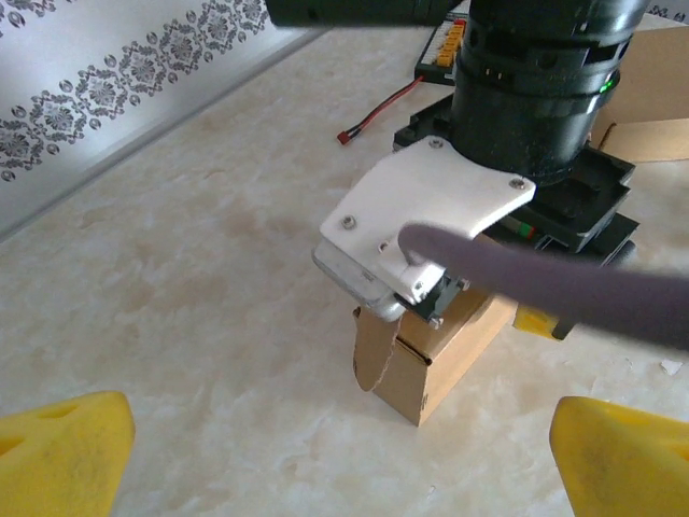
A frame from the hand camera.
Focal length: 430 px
Question: depth from camera for the surface at column 641, row 35
Write numbers in words.
Answer: forty-eight centimetres

Question: Find the depth of the surface at column 495, row 177. Write numbers in words.
Answer: seventeen centimetres

Question: Which one is deeper in the image, the surface at column 259, row 304 or the surface at column 447, row 39?
Answer: the surface at column 447, row 39

Question: Check whether the distance from the camera to the surface at column 34, row 446 is below 3 centimetres.
Answer: no

